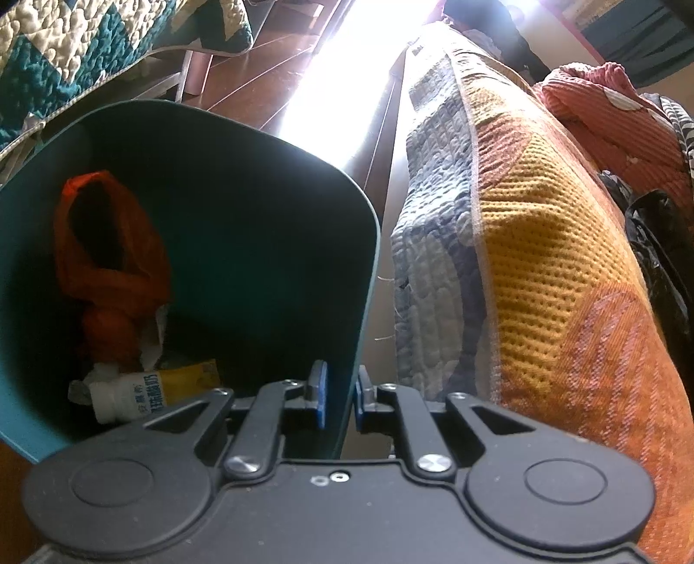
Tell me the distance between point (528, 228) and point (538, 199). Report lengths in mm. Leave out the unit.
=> 23
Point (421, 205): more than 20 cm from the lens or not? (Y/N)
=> Y
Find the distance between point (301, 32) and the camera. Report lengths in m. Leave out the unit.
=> 1.187
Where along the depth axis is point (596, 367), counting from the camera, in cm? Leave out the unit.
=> 9.1
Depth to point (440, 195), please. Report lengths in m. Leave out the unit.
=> 0.243
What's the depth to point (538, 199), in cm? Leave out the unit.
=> 15.1
